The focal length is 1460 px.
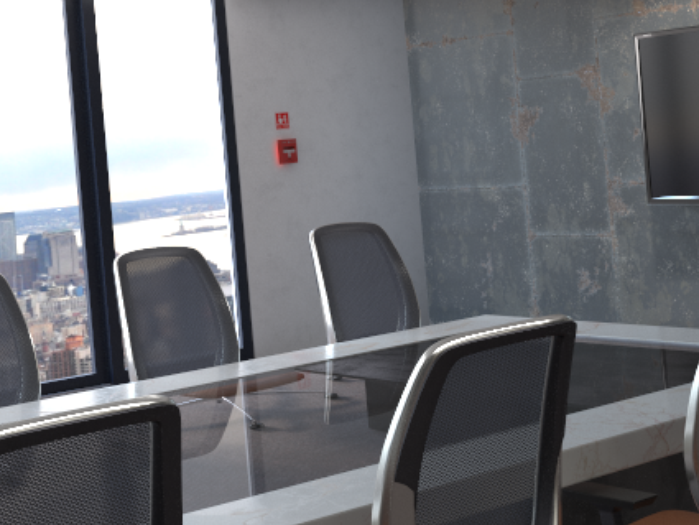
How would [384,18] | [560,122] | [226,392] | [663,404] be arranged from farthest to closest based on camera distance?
[384,18], [560,122], [226,392], [663,404]

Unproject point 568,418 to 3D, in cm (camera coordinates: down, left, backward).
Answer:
(40, -56, -394)

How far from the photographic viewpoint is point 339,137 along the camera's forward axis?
10.6 meters

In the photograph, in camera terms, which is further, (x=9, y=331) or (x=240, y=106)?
(x=240, y=106)

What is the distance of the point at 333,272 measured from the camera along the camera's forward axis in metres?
6.00

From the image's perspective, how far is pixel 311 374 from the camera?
495 centimetres

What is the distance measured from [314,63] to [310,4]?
0.43 m

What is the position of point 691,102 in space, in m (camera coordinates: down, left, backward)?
(-0.87, -1.83, -8.05)

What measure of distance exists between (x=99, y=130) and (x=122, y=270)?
13.3ft

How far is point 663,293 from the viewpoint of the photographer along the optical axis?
27.9ft

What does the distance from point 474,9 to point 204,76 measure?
1887 millimetres

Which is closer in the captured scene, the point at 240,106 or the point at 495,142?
the point at 495,142

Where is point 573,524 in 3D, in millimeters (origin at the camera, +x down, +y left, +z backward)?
(780, -664, -4562)

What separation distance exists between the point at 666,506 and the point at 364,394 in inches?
42.5

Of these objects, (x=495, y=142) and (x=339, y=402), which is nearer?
(x=339, y=402)

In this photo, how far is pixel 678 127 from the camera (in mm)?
8133

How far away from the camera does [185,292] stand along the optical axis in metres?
5.53

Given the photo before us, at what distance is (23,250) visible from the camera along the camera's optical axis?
9.04 metres

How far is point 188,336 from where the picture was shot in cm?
548

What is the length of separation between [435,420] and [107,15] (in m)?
6.97

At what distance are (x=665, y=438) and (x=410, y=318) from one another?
2447mm

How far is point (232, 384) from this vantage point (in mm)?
4855

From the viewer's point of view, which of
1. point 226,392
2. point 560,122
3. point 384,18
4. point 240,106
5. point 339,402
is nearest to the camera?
point 339,402
